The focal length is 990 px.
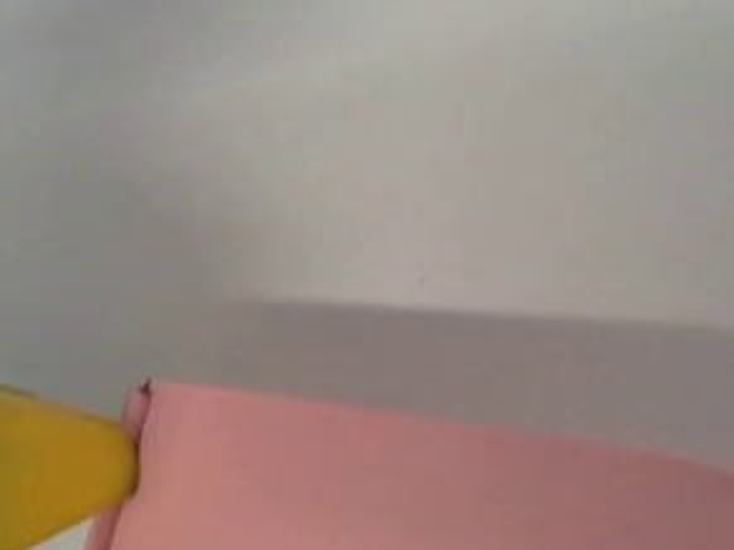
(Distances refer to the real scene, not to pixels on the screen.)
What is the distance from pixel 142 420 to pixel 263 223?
0.075m

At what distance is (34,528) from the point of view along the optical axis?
19.4cm

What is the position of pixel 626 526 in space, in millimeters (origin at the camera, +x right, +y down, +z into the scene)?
(38, 36, 140)

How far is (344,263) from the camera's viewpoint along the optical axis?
24.6cm

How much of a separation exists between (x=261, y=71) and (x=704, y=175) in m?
0.144

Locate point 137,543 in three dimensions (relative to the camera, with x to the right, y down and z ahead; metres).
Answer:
(-0.047, 0.055, 0.204)

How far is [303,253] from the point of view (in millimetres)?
257

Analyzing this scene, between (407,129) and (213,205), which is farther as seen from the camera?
(213,205)

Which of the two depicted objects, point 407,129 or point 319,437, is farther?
point 407,129

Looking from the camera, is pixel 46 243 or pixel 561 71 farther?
pixel 46 243

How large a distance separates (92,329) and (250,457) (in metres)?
0.133

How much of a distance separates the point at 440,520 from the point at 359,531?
1.7 cm

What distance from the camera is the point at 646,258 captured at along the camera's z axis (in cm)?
19.4

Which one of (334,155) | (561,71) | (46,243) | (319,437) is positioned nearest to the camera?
(319,437)

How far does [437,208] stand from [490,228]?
0.66 inches

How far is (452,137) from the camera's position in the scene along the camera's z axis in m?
0.235

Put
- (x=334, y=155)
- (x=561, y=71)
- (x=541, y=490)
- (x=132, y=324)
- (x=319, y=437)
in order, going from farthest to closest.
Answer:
1. (x=132, y=324)
2. (x=334, y=155)
3. (x=561, y=71)
4. (x=319, y=437)
5. (x=541, y=490)

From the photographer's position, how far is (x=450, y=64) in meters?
0.243

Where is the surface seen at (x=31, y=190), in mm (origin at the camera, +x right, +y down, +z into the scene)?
(-117, -29, 353)

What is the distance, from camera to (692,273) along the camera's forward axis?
0.612 feet

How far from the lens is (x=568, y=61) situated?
220 millimetres

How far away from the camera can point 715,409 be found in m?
0.176

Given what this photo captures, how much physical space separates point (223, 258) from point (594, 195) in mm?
113
